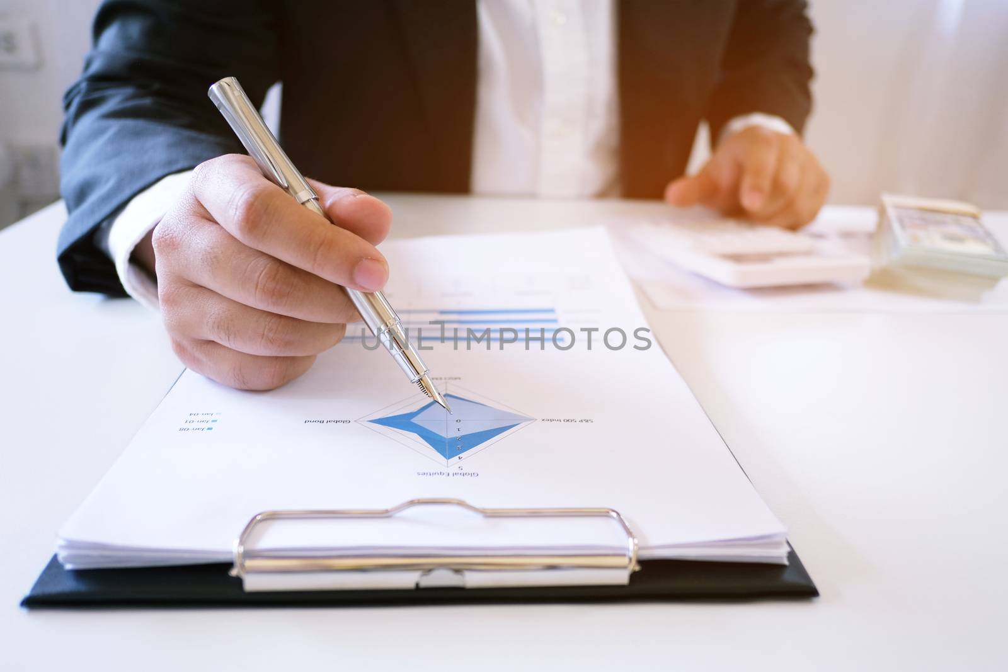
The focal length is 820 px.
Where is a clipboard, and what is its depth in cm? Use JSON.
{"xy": [421, 571], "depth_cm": 22.2}
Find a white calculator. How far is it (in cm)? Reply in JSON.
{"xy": [748, 253], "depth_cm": 44.9}
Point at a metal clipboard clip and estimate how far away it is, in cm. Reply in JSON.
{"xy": [428, 565], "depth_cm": 22.2}
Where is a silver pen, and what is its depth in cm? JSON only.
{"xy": [309, 198], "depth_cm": 27.8}
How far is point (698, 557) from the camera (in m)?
0.23
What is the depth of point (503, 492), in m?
0.24
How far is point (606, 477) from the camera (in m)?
0.26
